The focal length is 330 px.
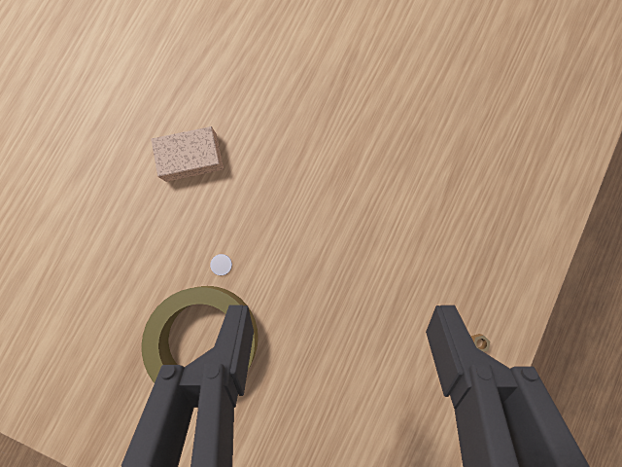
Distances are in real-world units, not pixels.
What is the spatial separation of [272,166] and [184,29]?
19.0 cm

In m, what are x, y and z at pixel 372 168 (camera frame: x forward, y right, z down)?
(0.363, 0.068, -0.072)

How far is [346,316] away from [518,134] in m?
0.281

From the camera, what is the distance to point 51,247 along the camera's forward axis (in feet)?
1.135

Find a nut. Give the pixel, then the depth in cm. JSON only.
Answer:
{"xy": [484, 340], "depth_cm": 34.0}

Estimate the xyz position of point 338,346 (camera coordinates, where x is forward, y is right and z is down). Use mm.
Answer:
(342, 29, 118)

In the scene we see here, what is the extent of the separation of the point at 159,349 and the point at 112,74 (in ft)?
0.998

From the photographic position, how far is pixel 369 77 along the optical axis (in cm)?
37.4

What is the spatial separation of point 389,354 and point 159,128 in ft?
1.139

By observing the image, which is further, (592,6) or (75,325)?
(592,6)

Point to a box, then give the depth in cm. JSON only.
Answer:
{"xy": [187, 154], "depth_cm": 33.8}

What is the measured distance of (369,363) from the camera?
1.120 feet

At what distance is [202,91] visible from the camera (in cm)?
36.7

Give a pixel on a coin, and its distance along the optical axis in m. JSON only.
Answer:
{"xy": [221, 265], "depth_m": 0.346}

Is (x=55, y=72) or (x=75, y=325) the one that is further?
(x=55, y=72)

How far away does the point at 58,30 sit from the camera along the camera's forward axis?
14.60 inches

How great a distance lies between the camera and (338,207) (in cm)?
35.7

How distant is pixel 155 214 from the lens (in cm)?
35.2

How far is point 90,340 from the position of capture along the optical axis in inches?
13.28

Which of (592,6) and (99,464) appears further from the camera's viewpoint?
(592,6)
